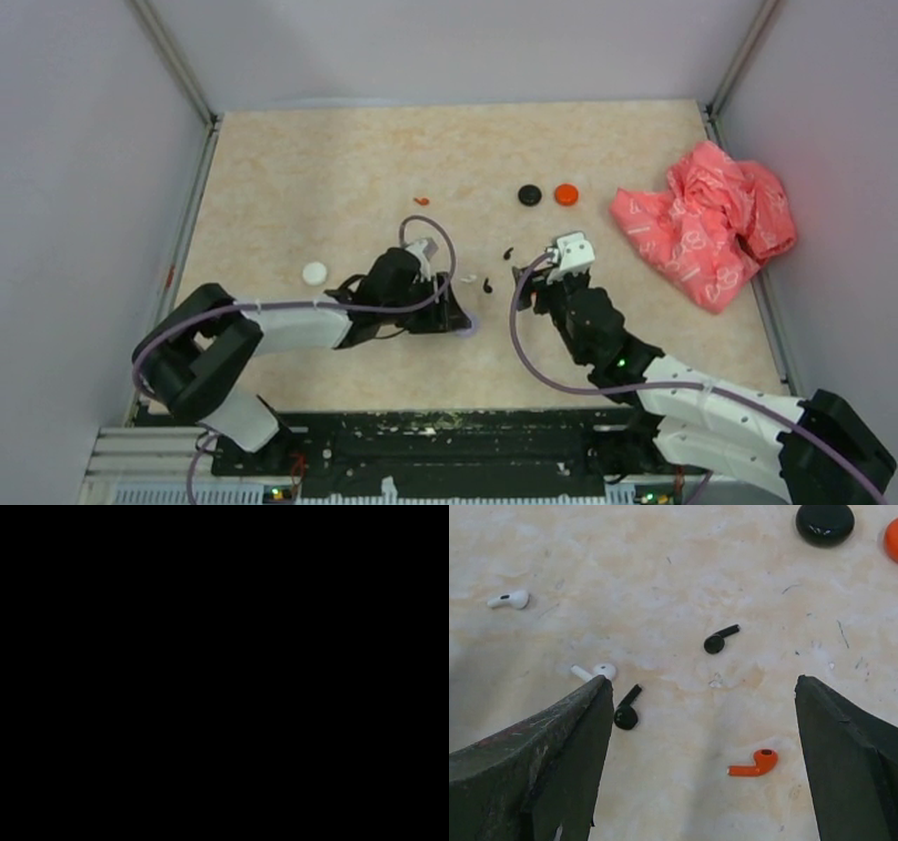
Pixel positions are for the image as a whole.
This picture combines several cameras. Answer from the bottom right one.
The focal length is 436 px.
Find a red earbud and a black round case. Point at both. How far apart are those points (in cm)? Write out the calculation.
Red earbud: pixel (766, 761), depth ≈ 26.6 cm
Black round case: pixel (826, 520), depth ≈ 36.0 cm
Difference in the image plane ≈ 18.0 cm
Depth difference = 36.0 - 26.6 = 9.4 cm
Distance = √(difference in the image plane² + depth difference²) = √(18.0² + 9.4²) = 20.3 cm
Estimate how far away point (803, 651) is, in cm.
31.6
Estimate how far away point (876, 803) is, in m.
0.08
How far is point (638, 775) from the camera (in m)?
0.27
